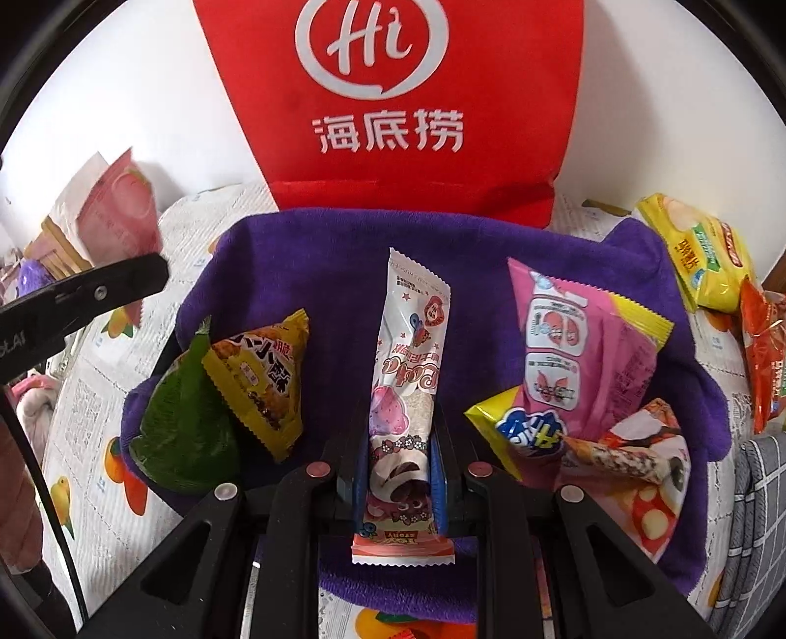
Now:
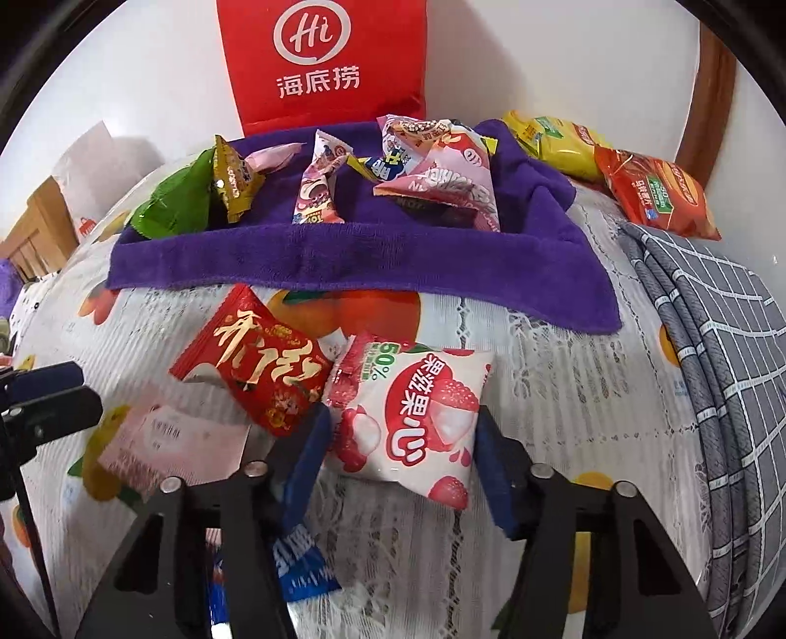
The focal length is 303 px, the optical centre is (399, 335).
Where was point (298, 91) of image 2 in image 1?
[353, 145]
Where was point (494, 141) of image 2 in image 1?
[667, 326]
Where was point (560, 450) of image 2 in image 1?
out of view
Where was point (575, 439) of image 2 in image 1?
out of view
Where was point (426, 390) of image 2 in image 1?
out of view
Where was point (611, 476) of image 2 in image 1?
out of view
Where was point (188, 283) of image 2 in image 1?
hidden
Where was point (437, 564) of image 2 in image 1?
out of view
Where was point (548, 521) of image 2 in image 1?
on the gripper
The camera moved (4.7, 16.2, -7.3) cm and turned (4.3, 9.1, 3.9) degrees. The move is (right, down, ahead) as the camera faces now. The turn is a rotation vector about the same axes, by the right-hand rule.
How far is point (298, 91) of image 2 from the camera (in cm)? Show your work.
Match in image 1: (353, 145)
Lens distortion: too large to triangulate
Estimated depth ≈ 24.0 cm
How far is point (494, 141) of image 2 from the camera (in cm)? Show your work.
Match in image 1: (667, 326)
Lens distortion: too large to triangulate
Estimated depth ≈ 21.3 cm
